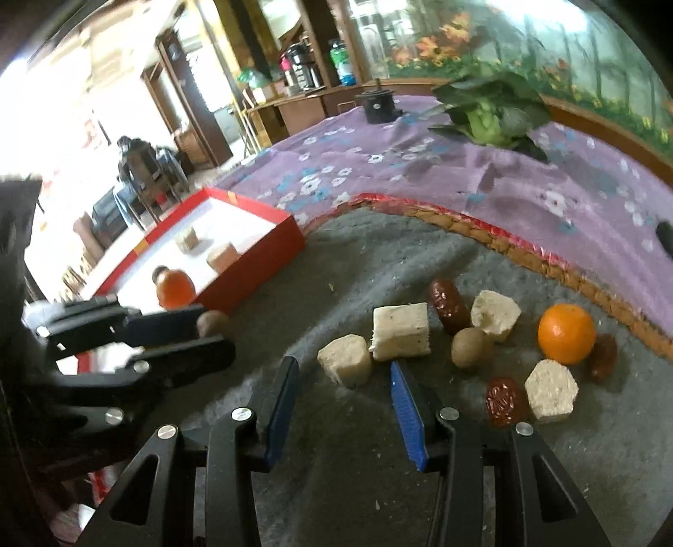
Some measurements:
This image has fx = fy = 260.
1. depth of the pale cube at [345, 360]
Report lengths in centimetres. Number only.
12.2
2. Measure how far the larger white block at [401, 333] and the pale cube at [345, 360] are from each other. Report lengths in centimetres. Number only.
3.0
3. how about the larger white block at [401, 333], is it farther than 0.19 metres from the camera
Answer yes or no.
no
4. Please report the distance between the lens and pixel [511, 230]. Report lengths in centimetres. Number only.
15.8
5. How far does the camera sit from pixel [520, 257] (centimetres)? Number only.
14.0
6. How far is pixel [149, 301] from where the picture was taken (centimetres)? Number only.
22.5
